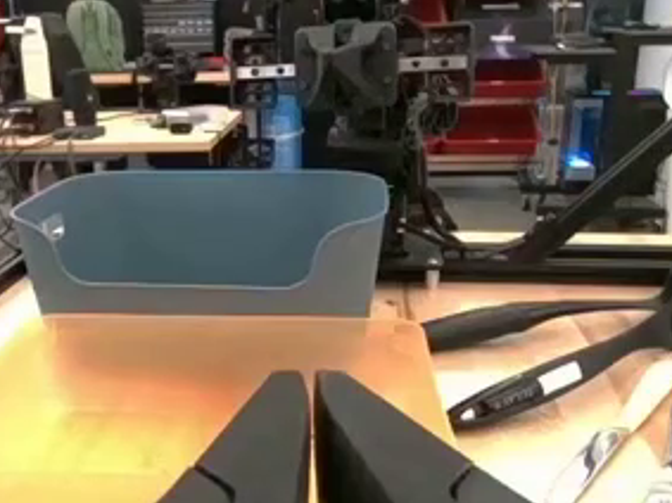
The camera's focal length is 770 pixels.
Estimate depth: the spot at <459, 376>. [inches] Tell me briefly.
Depth: 22.6 inches.
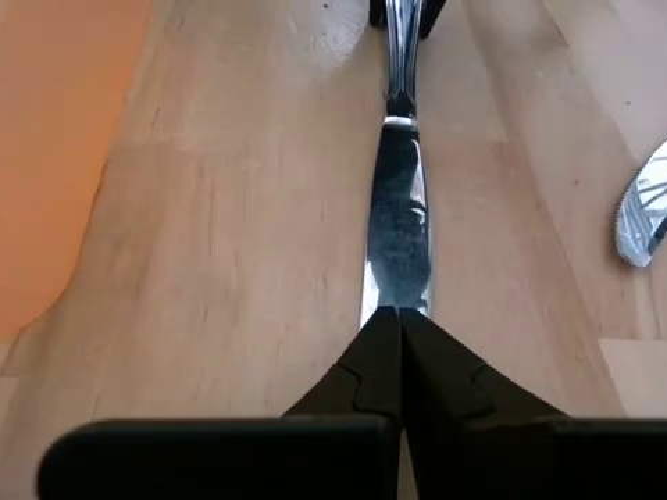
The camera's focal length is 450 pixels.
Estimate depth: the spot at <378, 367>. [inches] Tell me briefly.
Depth: 2.9 inches.
